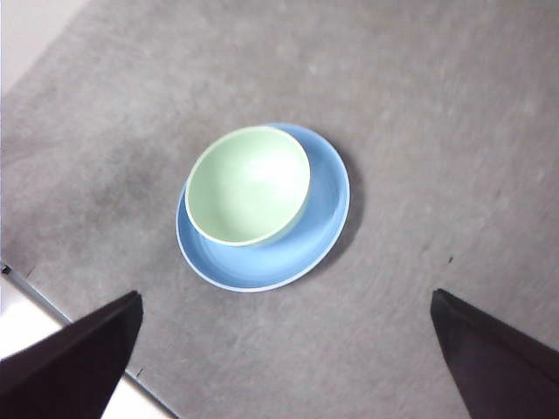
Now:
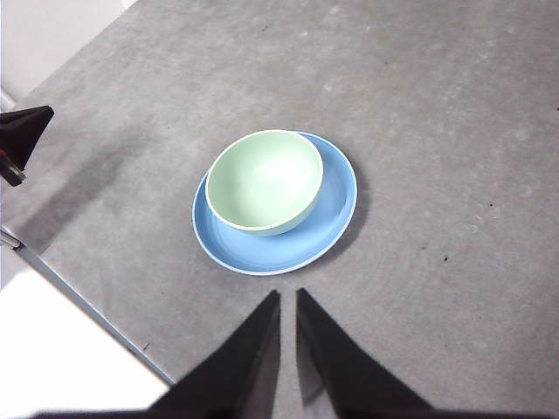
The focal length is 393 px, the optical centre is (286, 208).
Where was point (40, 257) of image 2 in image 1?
[27, 280]
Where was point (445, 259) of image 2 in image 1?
[450, 260]
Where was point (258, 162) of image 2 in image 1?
[240, 164]
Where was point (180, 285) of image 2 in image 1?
[170, 303]
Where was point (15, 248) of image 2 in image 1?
[3, 271]
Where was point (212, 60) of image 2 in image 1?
[186, 46]
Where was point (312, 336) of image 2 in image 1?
on the gripper
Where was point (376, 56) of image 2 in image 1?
[363, 26]
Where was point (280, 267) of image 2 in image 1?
[274, 280]
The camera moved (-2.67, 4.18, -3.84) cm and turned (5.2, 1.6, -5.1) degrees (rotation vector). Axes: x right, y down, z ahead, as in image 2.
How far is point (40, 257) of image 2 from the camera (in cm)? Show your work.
Same point in image 1: (27, 280)
Lens distortion: small
Corrected for the turn = (27, 280) rotated by (-5.2, -1.6, 5.1) degrees = (-1, 294)
Parallax in x = -1 − 40 = -41 px
Pixels from centre = -1 − 286 = -287 px
Depth = (focal length × move right − pixels from centre × move ahead) ÷ parallax = (393 × (-2.67) − (-287) × (-3.84)) ÷ (-41) = (-1049.31 − 1102.08) ÷ (-41) = -2151.39 ÷ (-41) = 52.5 cm
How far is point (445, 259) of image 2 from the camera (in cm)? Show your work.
Same point in image 1: (450, 260)
Lens distortion: small
Corrected for the turn = (450, 260) rotated by (-5.2, -1.6, 5.1) degrees = (433, 310)
Parallax in y = 310 − 259 = 51 px
Pixels from centre = 310 − 208 = 102 px
Depth = (focal length × move down − pixels from centre × move ahead) ÷ parallax = (393 × 4.18 − 102 × (-3.84)) ÷ 51 = (1642.74 − (-391.68)) ÷ 51 = 2034.42 ÷ 51 = 39.9 cm
